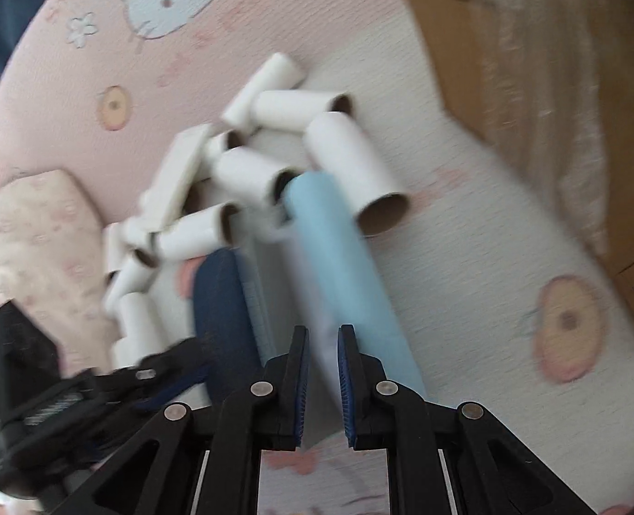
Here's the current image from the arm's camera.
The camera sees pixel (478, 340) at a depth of 5 inches.
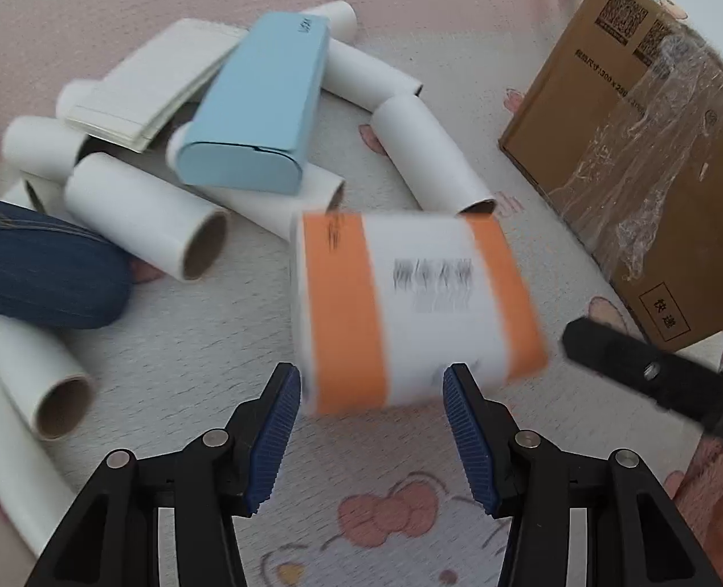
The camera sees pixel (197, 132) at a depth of 5 inches.
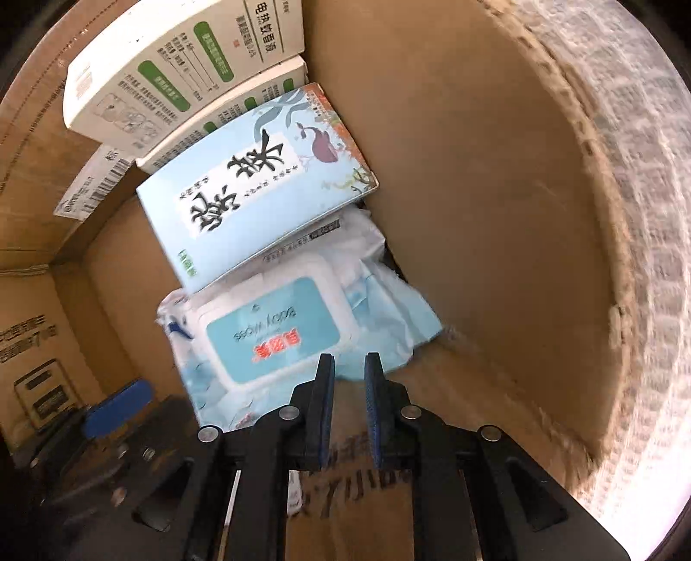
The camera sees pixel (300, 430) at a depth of 3 inches.
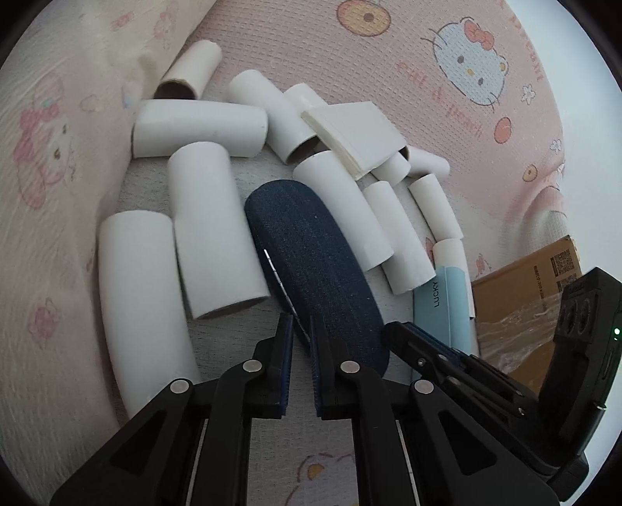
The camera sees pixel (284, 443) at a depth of 5 inches.
